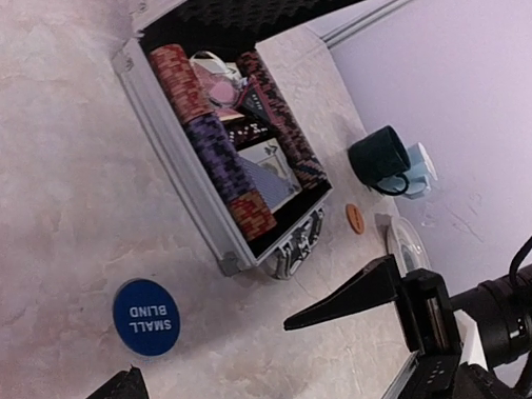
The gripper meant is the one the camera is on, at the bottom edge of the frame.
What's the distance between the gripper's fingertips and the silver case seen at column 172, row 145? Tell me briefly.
It measures 221 mm.
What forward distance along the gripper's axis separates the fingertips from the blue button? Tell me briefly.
Around 101 mm to go.
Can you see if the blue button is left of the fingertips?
Yes.
